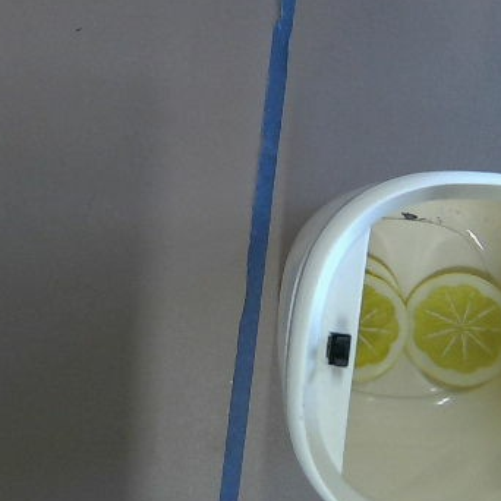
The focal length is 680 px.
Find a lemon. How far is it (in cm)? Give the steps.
Position in the image: (463, 339)
Endpoints: (462, 273), (462, 387)
Size in pixels = 387 - 273 = 114 px
Actual size: about 6.1 cm
Depth = focal length * actual size / size in pixels = 680 * 6.1 / 114 = 36.4 cm
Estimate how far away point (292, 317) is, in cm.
24.0
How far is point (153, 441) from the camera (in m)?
0.375
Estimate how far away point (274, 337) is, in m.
0.371
